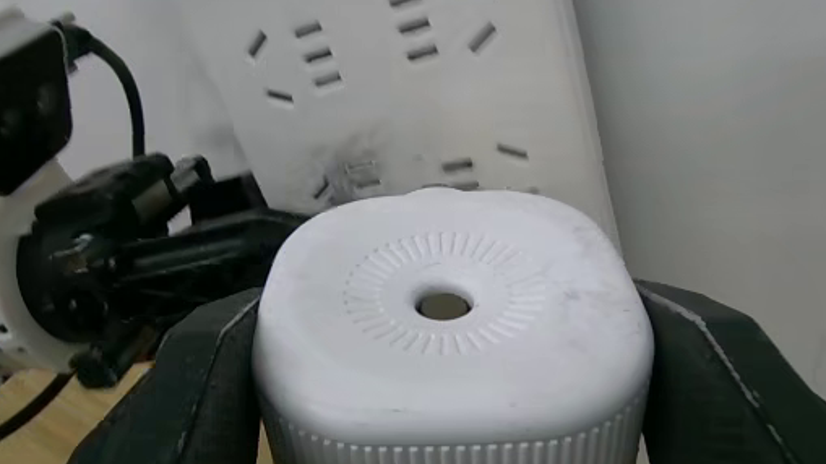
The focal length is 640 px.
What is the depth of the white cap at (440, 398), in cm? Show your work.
True span ≈ 4.8 cm
Endpoints: (262, 398), (645, 398)
Span in pixels = 645 − 262 = 383 px
Distance from the camera = focal length × true span / span in pixels = 640 × 4.8 / 383 = 8.0 cm
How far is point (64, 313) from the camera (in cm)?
19.1
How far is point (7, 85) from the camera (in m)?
0.159
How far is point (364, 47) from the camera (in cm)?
18.9
